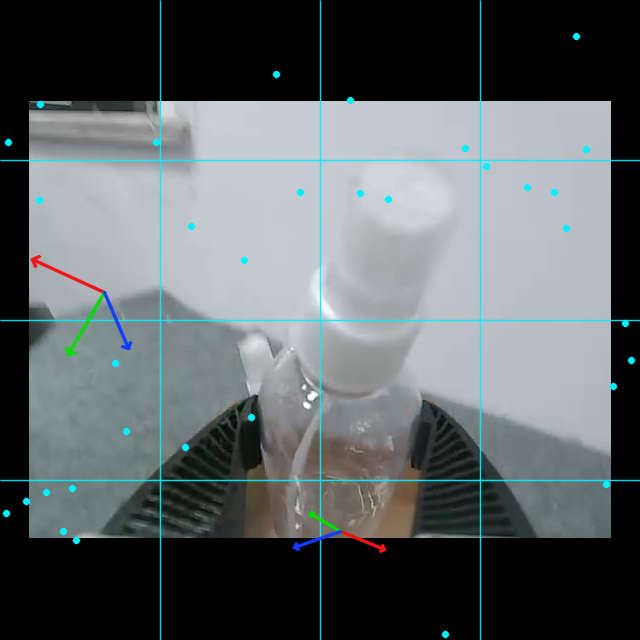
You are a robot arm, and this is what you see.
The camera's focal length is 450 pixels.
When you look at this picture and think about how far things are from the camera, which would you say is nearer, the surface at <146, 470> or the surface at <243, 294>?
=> The surface at <146, 470>.
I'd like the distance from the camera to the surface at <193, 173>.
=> About 65.2 centimeters.
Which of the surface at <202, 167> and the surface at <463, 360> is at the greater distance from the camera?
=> The surface at <202, 167>.
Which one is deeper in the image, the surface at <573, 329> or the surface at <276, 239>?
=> The surface at <276, 239>.
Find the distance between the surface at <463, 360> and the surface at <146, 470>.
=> About 34.9 centimeters.
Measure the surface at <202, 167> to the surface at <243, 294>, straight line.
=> About 18.8 centimeters.
